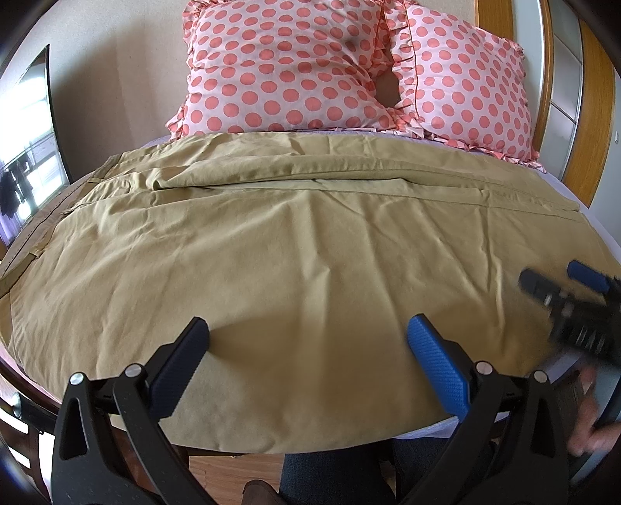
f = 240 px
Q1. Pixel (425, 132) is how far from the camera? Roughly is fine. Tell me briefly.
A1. Roughly 16 inches from the viewpoint.

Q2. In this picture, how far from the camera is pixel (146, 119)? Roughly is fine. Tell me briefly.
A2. About 19 inches.

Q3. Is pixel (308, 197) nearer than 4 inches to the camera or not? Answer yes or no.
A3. No.

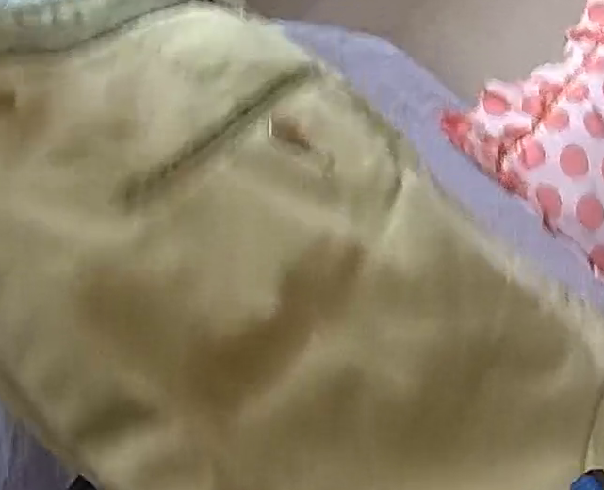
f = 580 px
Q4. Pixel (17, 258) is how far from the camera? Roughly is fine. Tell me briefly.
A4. Roughly 4 inches from the viewpoint.

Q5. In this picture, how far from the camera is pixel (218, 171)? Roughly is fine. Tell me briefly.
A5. About 6 inches.

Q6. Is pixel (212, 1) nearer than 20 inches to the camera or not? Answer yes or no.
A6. Yes.

